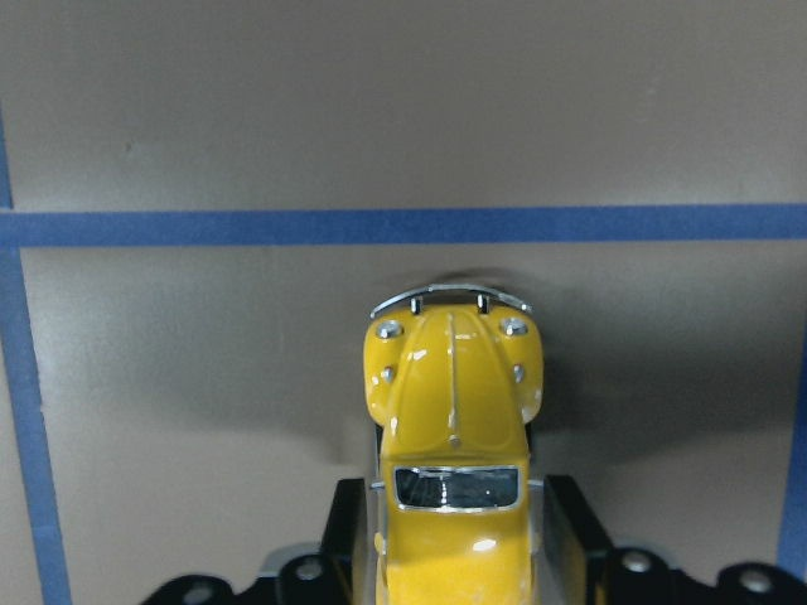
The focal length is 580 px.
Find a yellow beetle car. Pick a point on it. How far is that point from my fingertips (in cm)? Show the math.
Where the fingertips would meet: pixel (452, 514), depth ≈ 16.0 cm
Yellow beetle car: pixel (452, 349), depth ≈ 14.5 cm
Forward = object depth - fingertip depth = 14.5 - 16.0 = -1.5 cm
Right of the fingertips ≈ -0.1 cm
Down from the fingertips ≈ -4.6 cm
Total distance = √(forward² + right² + down²) = √((-1.5)² + (-0.1)² + (-4.6)²) = 4.8 cm
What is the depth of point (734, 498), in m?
0.183
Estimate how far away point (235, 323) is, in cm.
17.6
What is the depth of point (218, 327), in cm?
17.6
